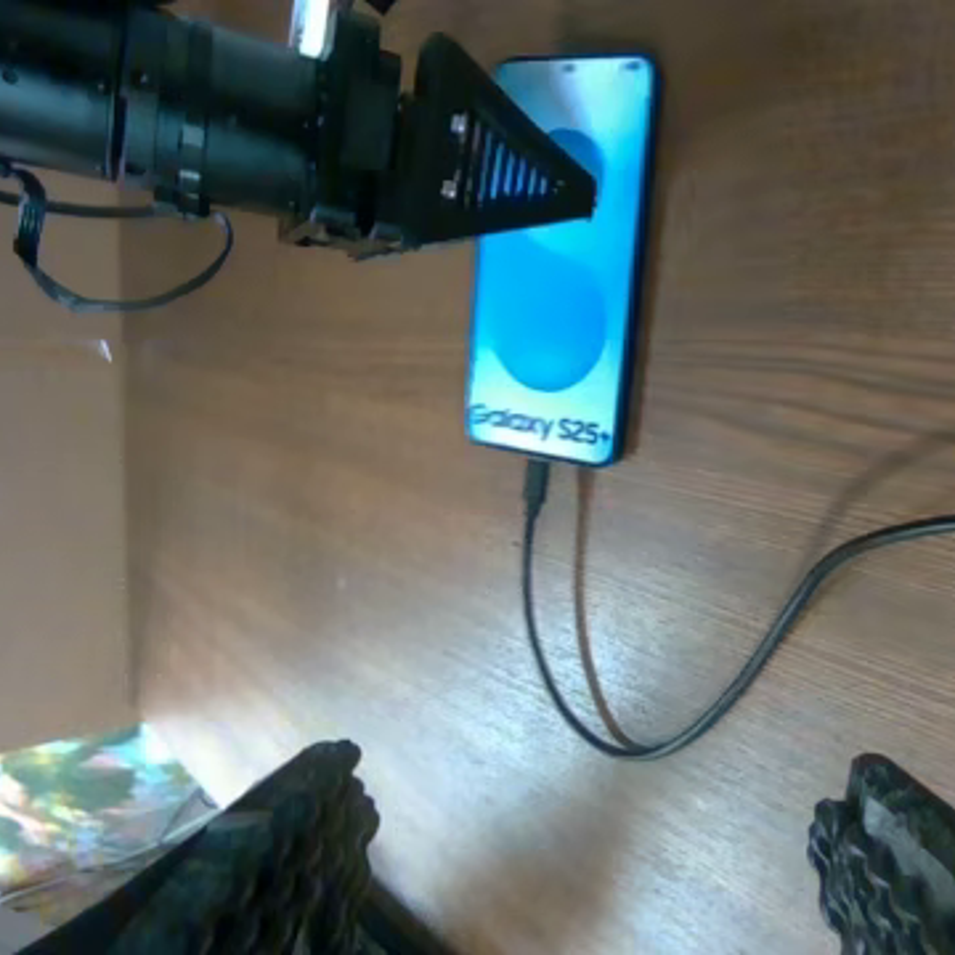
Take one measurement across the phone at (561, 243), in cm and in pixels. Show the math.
Real size ≈ 16.1 cm
Opposite edges: (542, 456), (578, 57)
Size in the image = sqrt((578 - 542)^2 + (456 - 57)^2) = 401 px
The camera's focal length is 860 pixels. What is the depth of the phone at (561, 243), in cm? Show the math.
Depth = focal length * real size / size in the image = 860 * 16.1 / 401 = 34.5 cm
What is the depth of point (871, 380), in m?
0.27
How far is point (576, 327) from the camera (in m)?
0.35
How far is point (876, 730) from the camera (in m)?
0.28
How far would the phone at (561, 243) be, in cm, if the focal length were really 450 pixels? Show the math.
Depth = focal length * real size / size in the image = 450 * 16.1 / 401 = 18.1 cm
